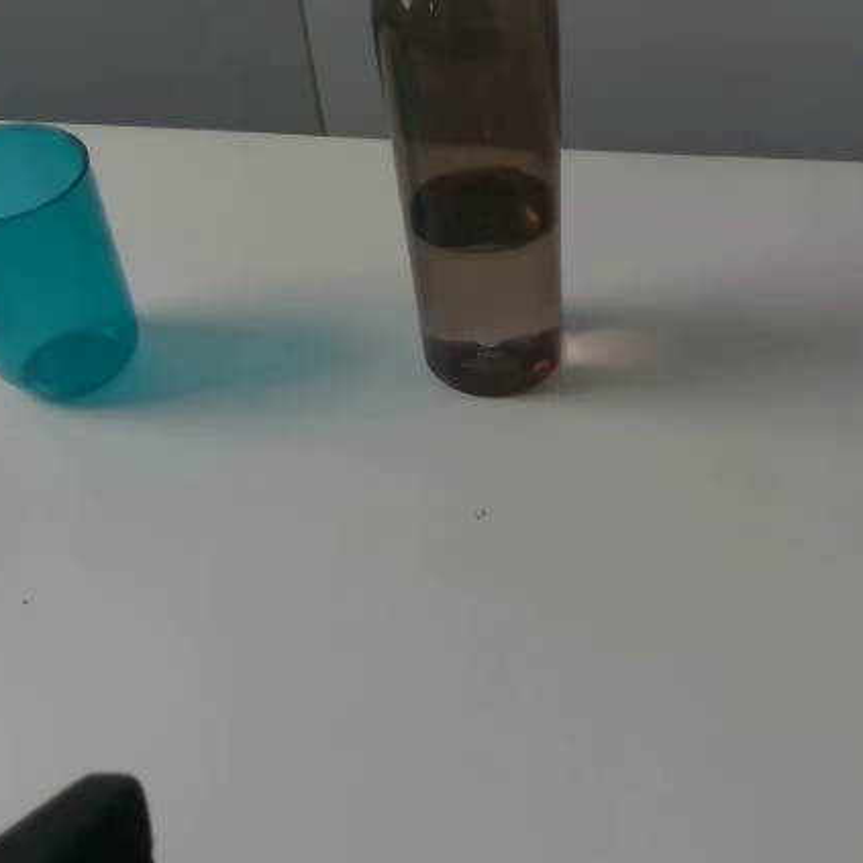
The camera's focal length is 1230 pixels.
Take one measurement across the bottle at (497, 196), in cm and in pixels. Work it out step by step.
Physical span ≈ 6.0 cm
Edges: (401, 198), (558, 196)
Apparent span = √((558 − 401)² + (198 − 196)²) = 157 px
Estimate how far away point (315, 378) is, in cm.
54.2
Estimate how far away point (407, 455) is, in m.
0.510
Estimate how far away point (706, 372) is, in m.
0.544
